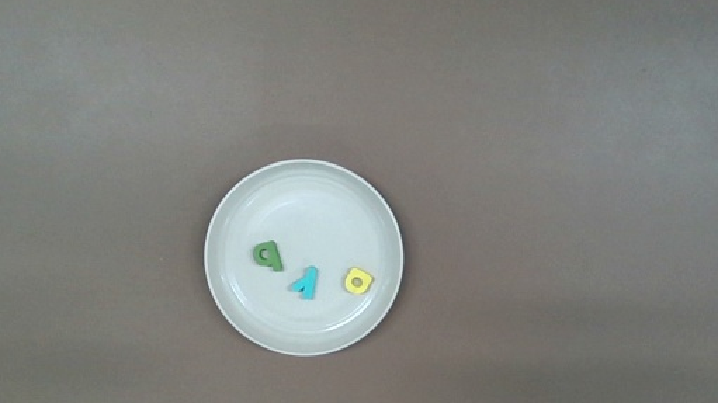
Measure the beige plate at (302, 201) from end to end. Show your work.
Real size: about 20.0 cm
Opposite edges: (204, 257), (403, 257)
Size in the image = 403 - 204 = 199 px
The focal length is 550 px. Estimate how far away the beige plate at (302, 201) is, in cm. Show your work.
Distance from the camera = focal length * real size / size in the image = 550 * 20.0 / 199 = 55.3 cm
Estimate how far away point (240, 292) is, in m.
0.568
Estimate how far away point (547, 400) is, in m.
0.584
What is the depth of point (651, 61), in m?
0.532
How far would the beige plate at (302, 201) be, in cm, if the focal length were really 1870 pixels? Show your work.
Distance from the camera = focal length * real size / size in the image = 1870 * 20.0 / 199 = 187.9 cm
